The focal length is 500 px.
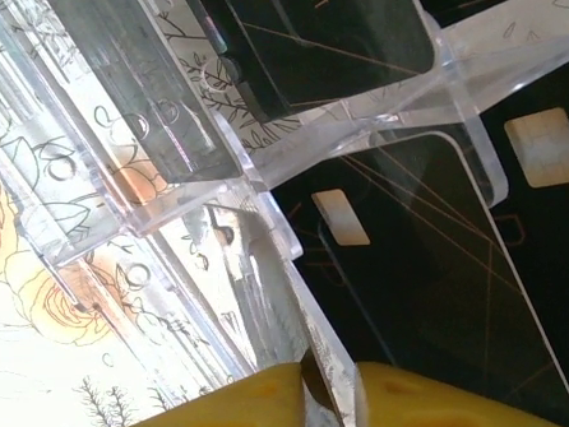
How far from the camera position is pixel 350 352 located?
0.100 metres

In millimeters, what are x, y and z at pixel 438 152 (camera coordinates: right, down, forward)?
(20, -8, 63)

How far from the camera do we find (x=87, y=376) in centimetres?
15.5

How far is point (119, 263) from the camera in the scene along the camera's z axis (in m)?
0.149

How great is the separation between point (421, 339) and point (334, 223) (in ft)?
0.084

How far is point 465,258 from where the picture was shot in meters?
0.070

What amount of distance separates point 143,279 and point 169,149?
0.129 feet

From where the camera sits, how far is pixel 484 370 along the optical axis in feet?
0.265

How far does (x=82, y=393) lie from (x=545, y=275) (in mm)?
137

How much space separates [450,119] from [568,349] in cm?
4.6

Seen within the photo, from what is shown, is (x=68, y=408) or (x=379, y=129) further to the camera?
(x=68, y=408)

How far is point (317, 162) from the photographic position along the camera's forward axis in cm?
7.7

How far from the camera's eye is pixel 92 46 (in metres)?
0.135

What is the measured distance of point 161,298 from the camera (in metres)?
0.153

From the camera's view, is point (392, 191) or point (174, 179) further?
point (174, 179)

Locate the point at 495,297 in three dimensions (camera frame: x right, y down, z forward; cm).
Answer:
(3.1, 1.2, 7.1)
